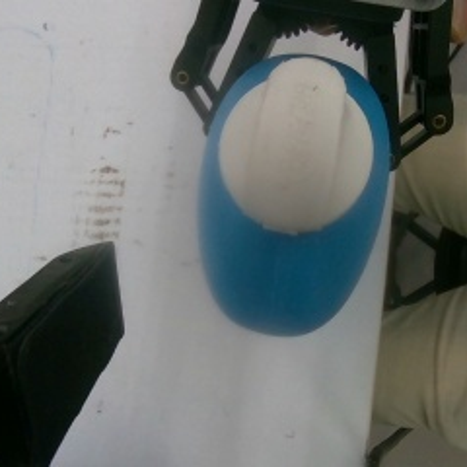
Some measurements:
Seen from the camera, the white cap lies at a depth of 3.5 in.
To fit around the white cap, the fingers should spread 1.3 in.
